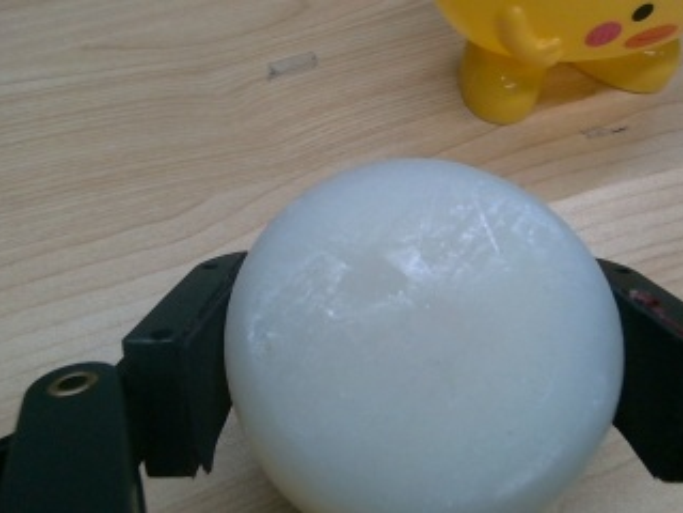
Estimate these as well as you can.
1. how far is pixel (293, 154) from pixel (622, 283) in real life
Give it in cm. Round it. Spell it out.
Twelve centimetres
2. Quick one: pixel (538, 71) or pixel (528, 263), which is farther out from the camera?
Pixel (538, 71)
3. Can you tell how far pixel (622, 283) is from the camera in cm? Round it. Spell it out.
Eight centimetres
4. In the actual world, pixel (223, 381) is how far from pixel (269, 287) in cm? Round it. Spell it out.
Two centimetres
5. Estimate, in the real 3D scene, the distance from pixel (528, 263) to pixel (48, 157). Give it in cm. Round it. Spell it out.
Seventeen centimetres
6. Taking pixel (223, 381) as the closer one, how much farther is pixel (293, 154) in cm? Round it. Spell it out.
Nine centimetres
